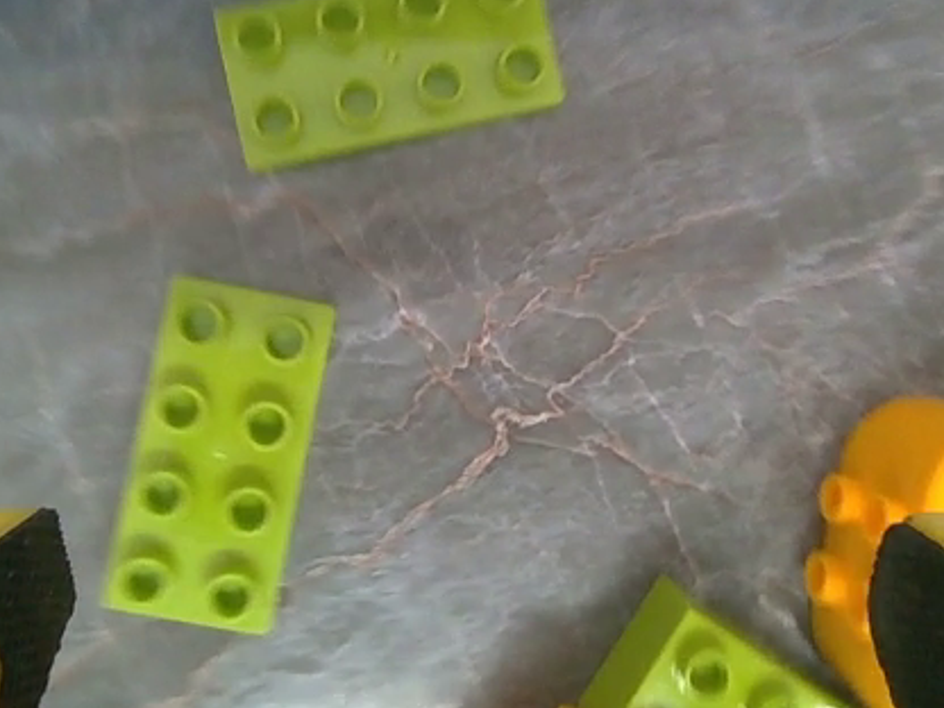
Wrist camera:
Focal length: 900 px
(1) Width across the green lego at pixel (207, 516), please.
(1) 0.057m (2) 0.101m (3) 0.032m (4) 0.182m
Solution: (3)
(2) Compute the real length of the green lego at pixel (207, 516).
(1) 0.063m (2) 0.127m (3) 0.031m
Solution: (1)
(3) Not the pixel distance, the real one: how far is the eight-stud green brick at pixel (681, 693) from the green lego at pixel (207, 516)?
(1) 0.047m (2) 0.094m
Solution: (2)
